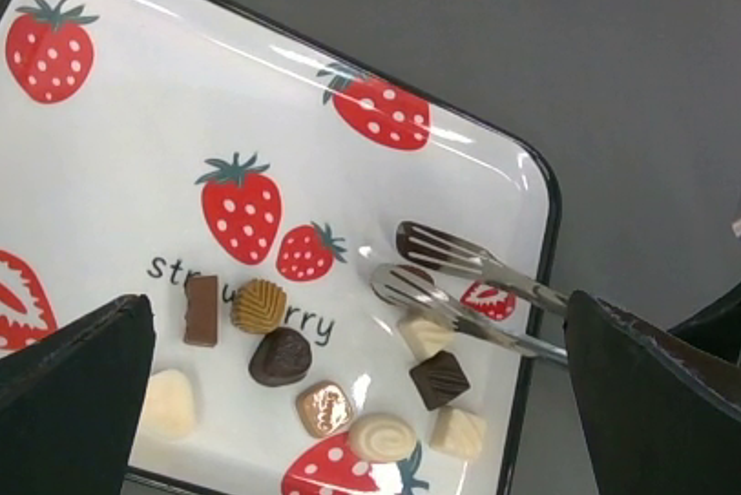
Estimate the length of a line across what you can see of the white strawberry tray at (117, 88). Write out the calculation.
True size ≈ 26.3 cm
Opposite edges: (149, 481), (291, 33)
Size in the image = √((291 − 149)² + (481 − 33)²) = 470 px
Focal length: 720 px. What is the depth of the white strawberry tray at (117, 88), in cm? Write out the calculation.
Depth = focal length × true size ÷ size in the image = 720 × 26.3 ÷ 470 = 40.3 cm
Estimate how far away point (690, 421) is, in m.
0.092
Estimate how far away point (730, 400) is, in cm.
8.8
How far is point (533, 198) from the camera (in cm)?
47.0
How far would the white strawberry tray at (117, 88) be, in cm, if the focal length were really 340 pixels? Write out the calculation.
Depth = focal length × true size ÷ size in the image = 340 × 26.3 ÷ 470 = 19.0 cm
